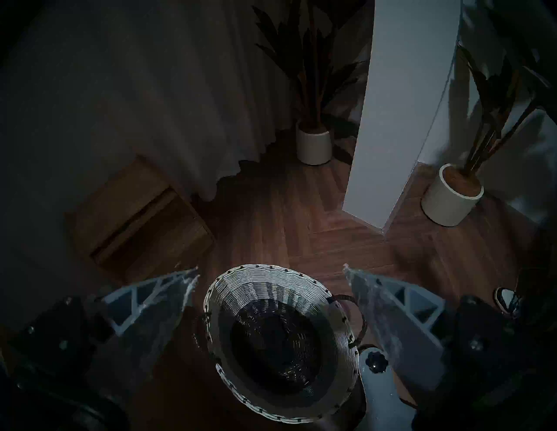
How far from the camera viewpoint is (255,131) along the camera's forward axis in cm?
120.9

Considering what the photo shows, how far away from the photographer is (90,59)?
0.53 meters

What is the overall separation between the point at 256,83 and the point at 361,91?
1.970 ft

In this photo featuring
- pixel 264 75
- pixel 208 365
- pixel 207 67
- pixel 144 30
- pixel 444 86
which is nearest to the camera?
pixel 444 86

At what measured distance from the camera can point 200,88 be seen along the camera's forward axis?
2.809 ft

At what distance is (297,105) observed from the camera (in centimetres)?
138.2

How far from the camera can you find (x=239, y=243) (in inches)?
40.30

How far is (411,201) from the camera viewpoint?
3.388 ft

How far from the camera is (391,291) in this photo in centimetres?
8.2

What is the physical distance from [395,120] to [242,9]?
83.3cm

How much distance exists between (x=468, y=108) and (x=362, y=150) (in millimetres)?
692

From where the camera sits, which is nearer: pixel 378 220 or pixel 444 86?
pixel 444 86

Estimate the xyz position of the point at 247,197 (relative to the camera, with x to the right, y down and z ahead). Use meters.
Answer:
(-0.158, -0.098, 1.188)

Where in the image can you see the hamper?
(271, 285)

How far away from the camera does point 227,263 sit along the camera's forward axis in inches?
38.19

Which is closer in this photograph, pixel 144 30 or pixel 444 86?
pixel 444 86

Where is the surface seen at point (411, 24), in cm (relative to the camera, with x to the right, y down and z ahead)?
(31.8, -44.5, 38.2)

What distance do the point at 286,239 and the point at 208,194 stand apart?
514 millimetres
